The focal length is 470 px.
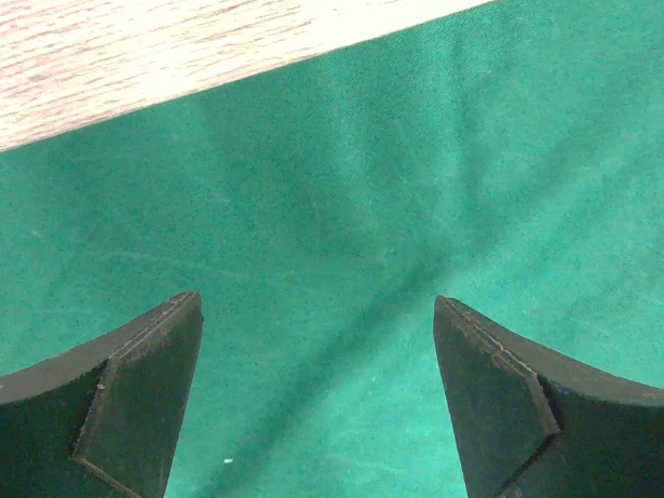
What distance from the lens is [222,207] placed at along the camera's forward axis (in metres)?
0.180

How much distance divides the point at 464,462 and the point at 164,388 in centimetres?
7.7

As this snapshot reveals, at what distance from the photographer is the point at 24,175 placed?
7.05 inches

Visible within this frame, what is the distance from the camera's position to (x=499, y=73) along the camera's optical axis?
0.163 metres

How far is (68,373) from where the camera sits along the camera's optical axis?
8.1 cm

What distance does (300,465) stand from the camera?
21.2 centimetres

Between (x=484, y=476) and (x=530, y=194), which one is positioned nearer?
(x=484, y=476)

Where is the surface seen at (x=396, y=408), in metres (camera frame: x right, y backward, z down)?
(0.028, -0.201, 0.069)

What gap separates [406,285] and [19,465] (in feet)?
0.474

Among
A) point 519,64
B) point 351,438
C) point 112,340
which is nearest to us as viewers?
point 112,340

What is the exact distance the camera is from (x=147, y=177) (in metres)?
0.178

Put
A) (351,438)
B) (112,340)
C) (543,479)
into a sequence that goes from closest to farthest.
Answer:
1. (543,479)
2. (112,340)
3. (351,438)

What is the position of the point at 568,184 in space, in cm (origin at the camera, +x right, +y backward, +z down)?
(8.7, -17.2, -2.4)

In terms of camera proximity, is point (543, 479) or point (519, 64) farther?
point (519, 64)

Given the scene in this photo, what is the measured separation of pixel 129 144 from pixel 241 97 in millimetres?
47

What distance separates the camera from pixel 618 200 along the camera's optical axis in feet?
0.569

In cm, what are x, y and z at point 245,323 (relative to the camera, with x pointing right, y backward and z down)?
(-3.6, -19.3, 3.1)

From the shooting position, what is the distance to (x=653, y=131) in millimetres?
166

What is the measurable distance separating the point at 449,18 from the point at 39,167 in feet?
0.532

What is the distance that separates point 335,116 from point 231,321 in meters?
0.092

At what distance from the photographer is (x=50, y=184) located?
0.180 meters

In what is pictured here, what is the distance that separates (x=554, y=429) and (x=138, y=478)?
0.083 meters

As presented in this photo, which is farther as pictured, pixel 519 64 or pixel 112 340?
pixel 519 64
